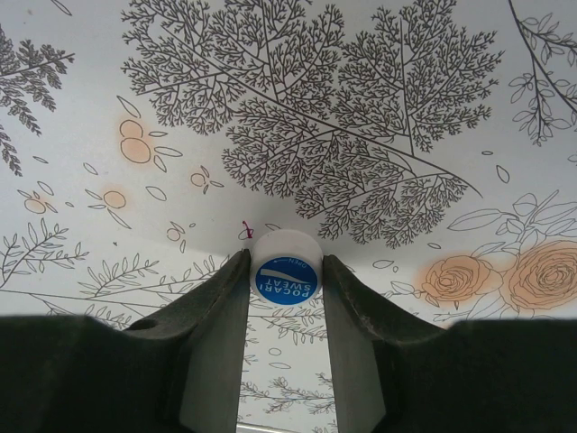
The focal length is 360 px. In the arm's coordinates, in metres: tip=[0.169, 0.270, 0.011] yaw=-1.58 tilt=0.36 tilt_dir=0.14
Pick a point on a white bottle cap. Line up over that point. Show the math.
White bottle cap: pixel (285, 267)
Going straight down, the gripper lands at: (286, 260)
Offset right in the image ~ 0.000 m
Offset up in the image ~ 0.005 m
Image right, in the arm's axes = (cos(yaw), sin(yaw)) = (cos(-1.58), sin(-1.58)) = (-0.009, -1.000)
Image up, in the arm's axes = (-sin(yaw), cos(yaw)) = (1.000, -0.009)
Move = offset right * image right + offset up * image up = 0.000 * (-0.009, -1.000) + 0.005 * (1.000, -0.009) = (0.005, 0.000) m
Goal = tip + move = (0.169, 0.270) + (0.005, 0.000) = (0.174, 0.270) m
Distance to move = sqrt(0.005**2 + 0.000**2) = 0.005 m
Already lined up (within 0.02 m)? 0.005 < 0.02, so yes
